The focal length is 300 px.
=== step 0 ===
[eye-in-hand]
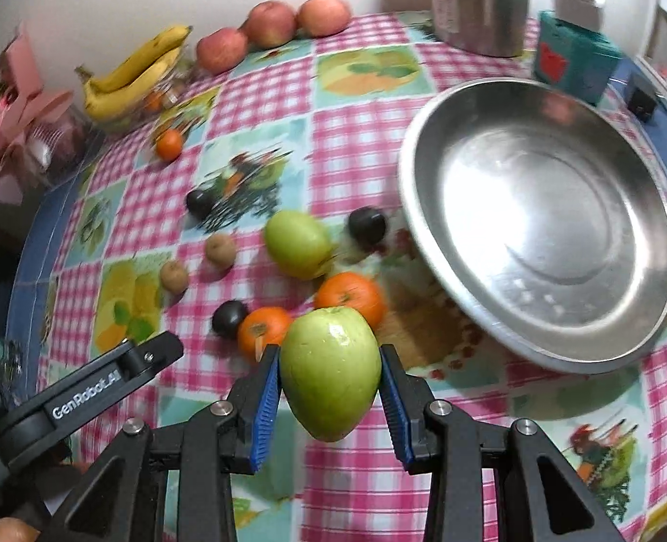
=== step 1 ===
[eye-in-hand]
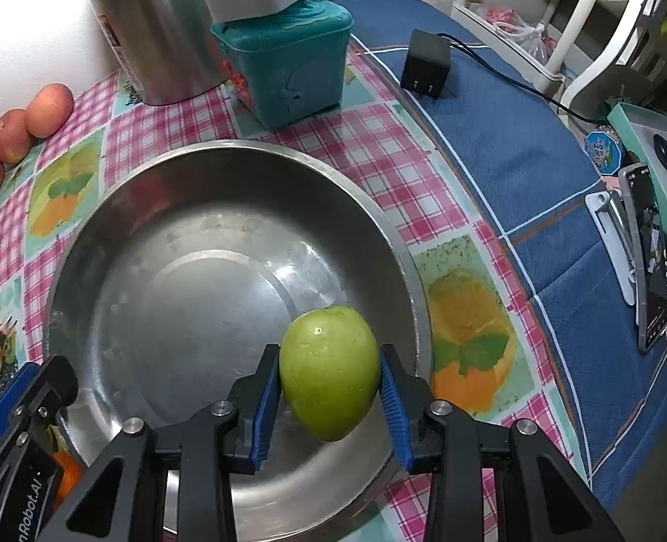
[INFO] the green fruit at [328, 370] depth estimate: 9.3 centimeters
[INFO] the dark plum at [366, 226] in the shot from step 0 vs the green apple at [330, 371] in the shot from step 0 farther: The dark plum
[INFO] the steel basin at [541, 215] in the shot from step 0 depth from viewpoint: 17.4 centimeters
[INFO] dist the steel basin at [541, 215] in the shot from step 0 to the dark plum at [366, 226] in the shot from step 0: 13.1 centimeters
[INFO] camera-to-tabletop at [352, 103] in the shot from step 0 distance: 24.9 centimeters
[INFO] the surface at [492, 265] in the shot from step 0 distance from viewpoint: 17.1 centimeters
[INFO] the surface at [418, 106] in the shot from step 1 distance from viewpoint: 21.8 centimeters
